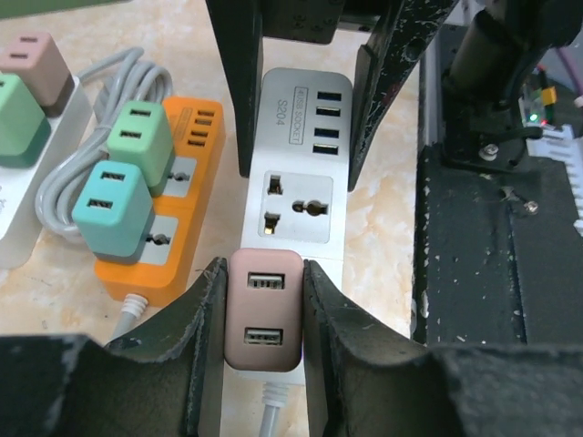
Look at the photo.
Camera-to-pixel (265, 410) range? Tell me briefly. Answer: Looks like 201 mm.
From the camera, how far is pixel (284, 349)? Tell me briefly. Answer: 127 mm from the camera.
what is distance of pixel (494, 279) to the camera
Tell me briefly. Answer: Approximately 274 mm.
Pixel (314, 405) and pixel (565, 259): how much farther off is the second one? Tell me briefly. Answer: 194 mm more distance.
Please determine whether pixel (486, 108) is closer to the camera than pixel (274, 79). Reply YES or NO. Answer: NO
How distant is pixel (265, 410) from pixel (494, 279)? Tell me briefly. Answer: Roughly 176 mm.
